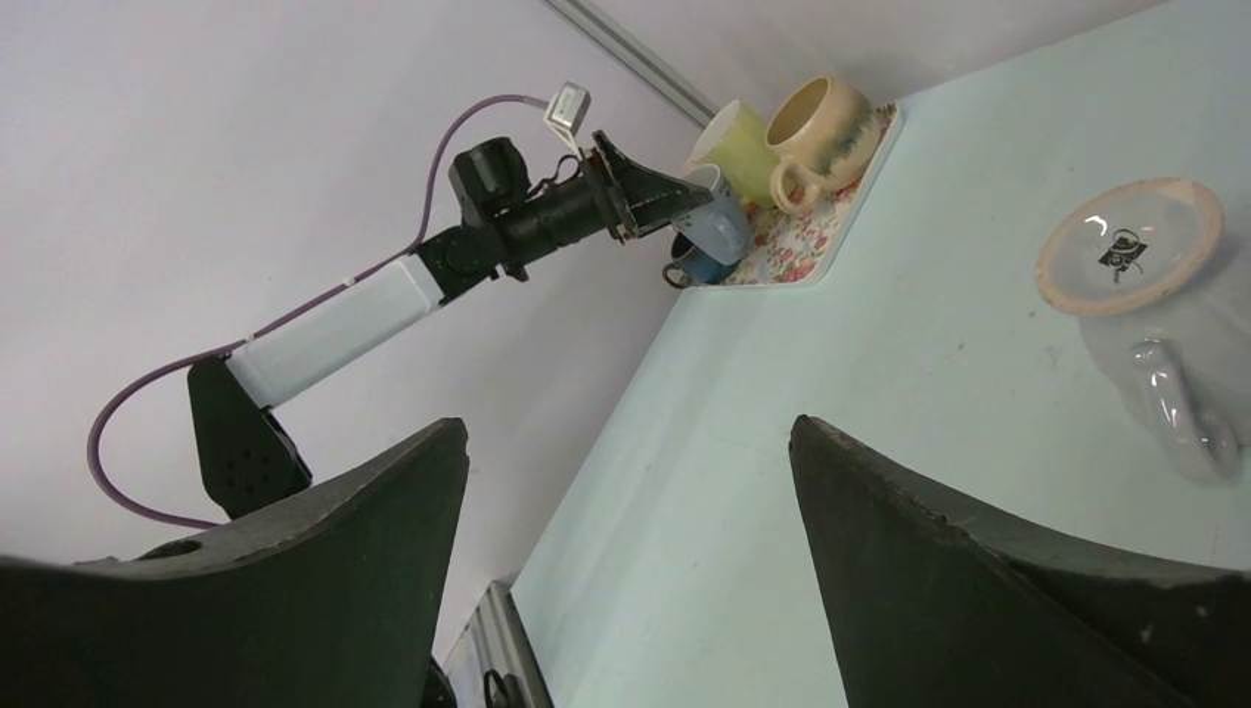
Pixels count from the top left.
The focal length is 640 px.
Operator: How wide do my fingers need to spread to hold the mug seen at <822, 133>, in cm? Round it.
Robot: about 11 cm
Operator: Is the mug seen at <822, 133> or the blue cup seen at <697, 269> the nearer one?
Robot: the mug
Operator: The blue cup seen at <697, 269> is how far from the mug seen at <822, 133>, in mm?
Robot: about 229 mm
